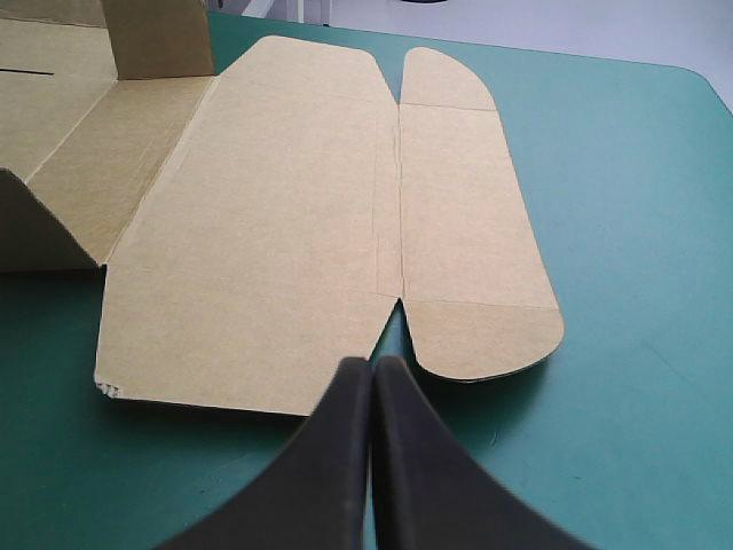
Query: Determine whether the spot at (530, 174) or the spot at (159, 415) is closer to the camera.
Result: spot at (159, 415)
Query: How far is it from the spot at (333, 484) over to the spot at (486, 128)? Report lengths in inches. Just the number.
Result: 19.7
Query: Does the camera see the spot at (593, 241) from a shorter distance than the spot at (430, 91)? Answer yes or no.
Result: yes
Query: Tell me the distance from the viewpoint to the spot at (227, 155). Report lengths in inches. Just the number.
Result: 18.4
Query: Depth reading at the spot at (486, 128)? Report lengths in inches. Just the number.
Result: 21.2
